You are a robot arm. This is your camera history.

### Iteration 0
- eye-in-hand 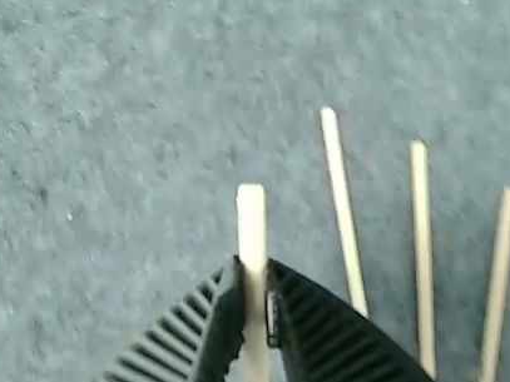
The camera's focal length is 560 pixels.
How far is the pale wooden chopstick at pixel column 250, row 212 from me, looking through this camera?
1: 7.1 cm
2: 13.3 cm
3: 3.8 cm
2: 13.3 cm


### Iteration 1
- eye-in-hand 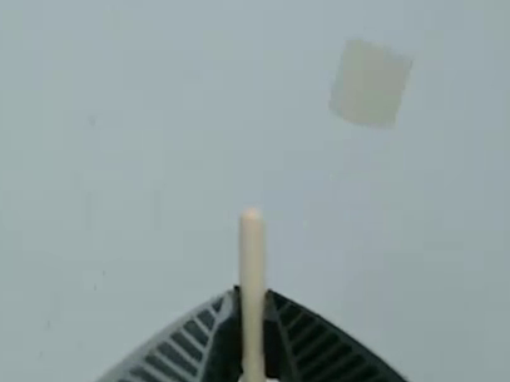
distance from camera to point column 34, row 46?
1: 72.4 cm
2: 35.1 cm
2: 35.1 cm


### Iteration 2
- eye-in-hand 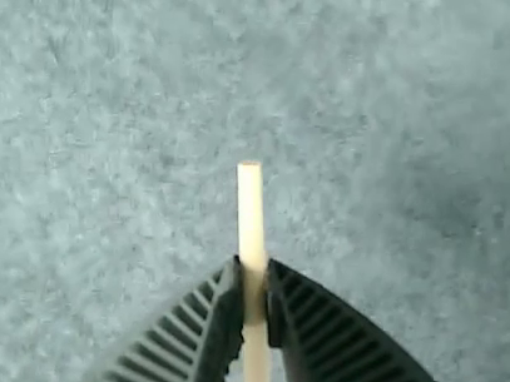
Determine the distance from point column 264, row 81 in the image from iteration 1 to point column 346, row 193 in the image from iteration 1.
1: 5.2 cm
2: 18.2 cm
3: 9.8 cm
3: 9.8 cm


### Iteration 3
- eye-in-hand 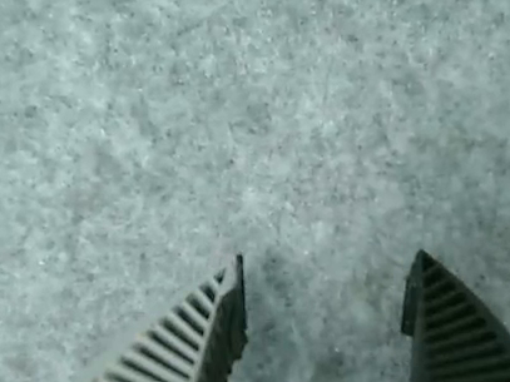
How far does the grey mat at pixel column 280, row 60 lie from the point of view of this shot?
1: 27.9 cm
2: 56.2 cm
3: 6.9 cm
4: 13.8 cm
4: 13.8 cm

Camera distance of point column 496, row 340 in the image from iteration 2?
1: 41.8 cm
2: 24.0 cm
2: 24.0 cm

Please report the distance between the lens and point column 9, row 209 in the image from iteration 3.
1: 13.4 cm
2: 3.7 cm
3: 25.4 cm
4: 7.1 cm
1: 13.4 cm

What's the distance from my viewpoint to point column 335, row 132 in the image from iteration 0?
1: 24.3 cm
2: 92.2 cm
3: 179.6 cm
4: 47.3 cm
1: 24.3 cm

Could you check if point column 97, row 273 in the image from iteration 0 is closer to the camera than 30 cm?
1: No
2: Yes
2: Yes

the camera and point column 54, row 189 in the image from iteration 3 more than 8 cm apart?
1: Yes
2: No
1: Yes

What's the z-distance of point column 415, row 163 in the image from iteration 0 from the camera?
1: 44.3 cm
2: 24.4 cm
2: 24.4 cm

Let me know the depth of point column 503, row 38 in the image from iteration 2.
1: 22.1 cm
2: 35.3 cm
1: 22.1 cm

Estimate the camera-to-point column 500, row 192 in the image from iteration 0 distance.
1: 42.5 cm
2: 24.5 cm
2: 24.5 cm

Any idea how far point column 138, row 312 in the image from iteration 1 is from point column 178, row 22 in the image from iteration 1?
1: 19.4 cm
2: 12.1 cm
1: 19.4 cm

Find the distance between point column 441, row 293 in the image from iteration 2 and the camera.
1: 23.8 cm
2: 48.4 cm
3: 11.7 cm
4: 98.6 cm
1: 23.8 cm

